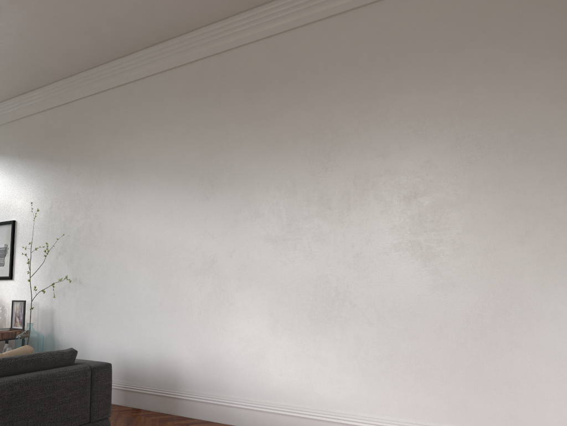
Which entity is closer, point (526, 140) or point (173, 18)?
point (526, 140)

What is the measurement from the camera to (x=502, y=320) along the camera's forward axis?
3.43m

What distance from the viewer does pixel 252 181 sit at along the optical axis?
4.70 metres

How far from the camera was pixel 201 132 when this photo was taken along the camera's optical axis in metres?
5.10

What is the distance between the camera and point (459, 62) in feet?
12.3

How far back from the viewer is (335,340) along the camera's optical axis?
4088 millimetres

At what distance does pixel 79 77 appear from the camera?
6275mm

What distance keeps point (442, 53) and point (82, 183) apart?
444cm

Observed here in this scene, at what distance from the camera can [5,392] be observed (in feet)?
11.2

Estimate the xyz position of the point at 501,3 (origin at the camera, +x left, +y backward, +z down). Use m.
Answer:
(-1.61, -3.63, -1.63)

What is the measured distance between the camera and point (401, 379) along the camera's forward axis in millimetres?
3767

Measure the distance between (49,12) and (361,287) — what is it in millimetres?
4057

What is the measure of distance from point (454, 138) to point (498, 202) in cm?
59

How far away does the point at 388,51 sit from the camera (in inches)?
160

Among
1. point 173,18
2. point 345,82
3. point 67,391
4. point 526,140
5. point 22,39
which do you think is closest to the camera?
point 526,140

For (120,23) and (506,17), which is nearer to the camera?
(506,17)

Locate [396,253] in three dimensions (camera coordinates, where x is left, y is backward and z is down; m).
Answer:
(-0.89, -3.88, 0.23)

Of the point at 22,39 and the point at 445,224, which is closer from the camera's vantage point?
the point at 445,224

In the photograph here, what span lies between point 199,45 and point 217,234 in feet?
6.71

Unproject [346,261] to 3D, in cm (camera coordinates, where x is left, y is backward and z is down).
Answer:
(-53, -410, 32)

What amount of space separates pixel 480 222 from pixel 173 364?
327 cm

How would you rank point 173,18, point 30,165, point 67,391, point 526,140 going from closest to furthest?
point 526,140
point 67,391
point 173,18
point 30,165

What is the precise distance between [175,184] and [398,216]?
2479mm
